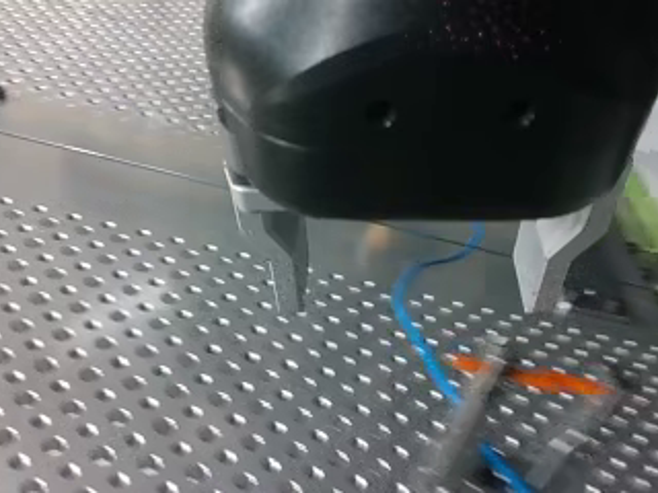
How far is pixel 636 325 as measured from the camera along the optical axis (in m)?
0.42

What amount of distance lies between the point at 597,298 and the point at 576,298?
19 millimetres

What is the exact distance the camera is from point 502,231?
48.1 cm

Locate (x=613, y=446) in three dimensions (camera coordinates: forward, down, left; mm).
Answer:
(331, 110, -156)

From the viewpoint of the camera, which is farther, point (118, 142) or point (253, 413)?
point (118, 142)

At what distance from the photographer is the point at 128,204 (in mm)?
406

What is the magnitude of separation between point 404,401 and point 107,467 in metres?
0.14

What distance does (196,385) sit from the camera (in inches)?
12.13

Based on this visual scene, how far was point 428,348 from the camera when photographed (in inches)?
14.20

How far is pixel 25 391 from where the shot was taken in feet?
0.94

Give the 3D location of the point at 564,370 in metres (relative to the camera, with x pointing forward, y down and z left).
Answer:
(0.370, 0.076, -0.143)

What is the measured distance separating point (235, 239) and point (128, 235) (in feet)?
0.21

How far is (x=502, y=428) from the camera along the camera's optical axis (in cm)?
32.6

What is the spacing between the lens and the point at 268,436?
0.29 m

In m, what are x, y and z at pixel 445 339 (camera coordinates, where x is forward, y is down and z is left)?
(0.369, 0.056, -0.070)

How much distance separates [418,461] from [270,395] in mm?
80

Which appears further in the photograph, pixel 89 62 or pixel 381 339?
pixel 89 62

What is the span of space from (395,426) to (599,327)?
0.596ft

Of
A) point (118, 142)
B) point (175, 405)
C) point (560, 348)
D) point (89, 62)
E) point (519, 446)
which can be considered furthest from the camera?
point (89, 62)

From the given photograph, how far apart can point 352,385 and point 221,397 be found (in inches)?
2.68

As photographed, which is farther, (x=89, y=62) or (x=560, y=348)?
(x=89, y=62)

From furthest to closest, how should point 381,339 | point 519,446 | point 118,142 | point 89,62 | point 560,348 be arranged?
1. point 89,62
2. point 118,142
3. point 560,348
4. point 381,339
5. point 519,446

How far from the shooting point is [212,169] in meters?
0.46
